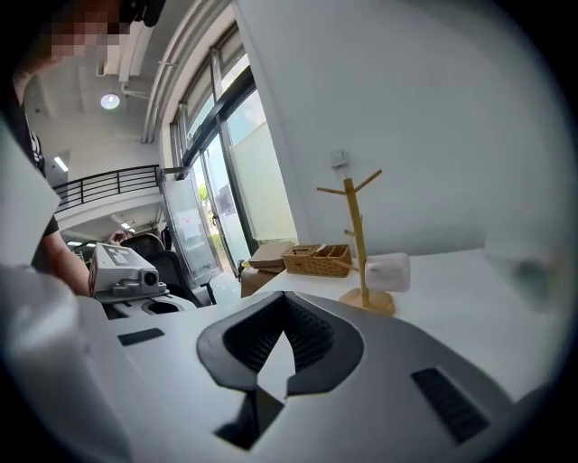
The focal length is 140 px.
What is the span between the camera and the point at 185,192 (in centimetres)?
240.4

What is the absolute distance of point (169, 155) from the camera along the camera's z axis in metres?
2.56

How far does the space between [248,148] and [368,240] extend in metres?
1.49

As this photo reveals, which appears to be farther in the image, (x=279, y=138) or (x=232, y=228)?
(x=232, y=228)

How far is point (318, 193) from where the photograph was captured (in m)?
0.77

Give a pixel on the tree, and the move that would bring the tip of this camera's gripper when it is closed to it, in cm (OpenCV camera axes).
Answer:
[355,236], offset (16.0, -3.4, 17.9)

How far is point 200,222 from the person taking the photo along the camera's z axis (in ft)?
8.66

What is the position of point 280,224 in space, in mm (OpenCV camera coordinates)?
(-71, -34, 1402)

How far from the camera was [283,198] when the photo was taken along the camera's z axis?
128.7 cm

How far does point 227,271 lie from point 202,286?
180.7cm

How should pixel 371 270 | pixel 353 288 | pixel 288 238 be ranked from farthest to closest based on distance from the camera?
pixel 288 238, pixel 353 288, pixel 371 270

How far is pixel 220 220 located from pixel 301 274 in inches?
77.57

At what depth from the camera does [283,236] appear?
1429mm

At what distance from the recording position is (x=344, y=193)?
27.6 cm

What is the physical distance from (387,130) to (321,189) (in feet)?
1.84

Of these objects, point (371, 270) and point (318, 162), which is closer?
point (371, 270)

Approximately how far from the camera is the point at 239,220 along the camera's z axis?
1.69 meters

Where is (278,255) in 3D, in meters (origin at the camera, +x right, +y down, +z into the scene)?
(-0.052, 0.163, 0.797)
